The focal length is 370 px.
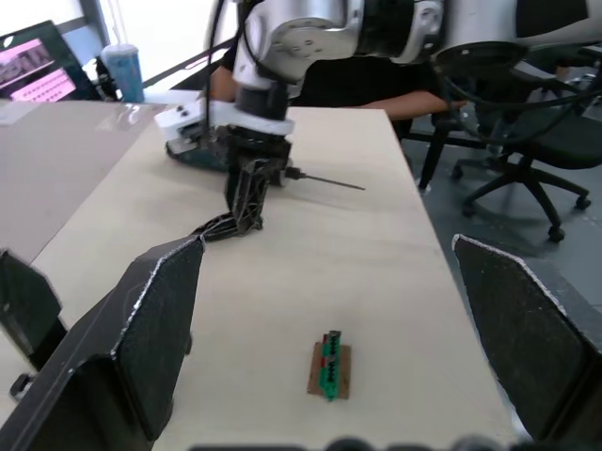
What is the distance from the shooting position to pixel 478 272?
88 mm

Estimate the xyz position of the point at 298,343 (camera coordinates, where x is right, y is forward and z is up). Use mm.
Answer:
(0, 273, -90)

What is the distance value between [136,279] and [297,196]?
0.359 m

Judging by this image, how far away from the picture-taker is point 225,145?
0.331 metres

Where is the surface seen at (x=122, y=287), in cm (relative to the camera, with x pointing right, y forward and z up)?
(-3.3, 6.9, -1.2)

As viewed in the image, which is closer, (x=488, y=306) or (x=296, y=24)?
(x=488, y=306)

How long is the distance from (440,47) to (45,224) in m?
0.417

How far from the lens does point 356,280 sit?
1.063 feet

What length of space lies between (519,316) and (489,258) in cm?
1.4

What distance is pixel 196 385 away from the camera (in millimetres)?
246

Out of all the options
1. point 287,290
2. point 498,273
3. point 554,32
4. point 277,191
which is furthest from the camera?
point 277,191

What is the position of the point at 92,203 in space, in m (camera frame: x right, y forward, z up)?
(-0.235, 0.419, 0.022)

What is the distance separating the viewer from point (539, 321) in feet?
0.220

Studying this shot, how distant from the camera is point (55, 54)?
100.5 centimetres

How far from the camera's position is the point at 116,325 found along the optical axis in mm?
61

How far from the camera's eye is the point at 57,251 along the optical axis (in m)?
0.356

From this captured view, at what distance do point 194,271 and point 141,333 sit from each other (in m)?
0.031

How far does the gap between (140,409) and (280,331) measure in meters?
0.225

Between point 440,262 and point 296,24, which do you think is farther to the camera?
point 440,262

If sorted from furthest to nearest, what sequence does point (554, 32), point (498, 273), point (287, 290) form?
point (287, 290) > point (554, 32) > point (498, 273)

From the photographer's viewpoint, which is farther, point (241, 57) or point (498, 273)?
point (241, 57)

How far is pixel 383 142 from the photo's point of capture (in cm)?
54.0

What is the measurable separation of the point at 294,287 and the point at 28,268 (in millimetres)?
195
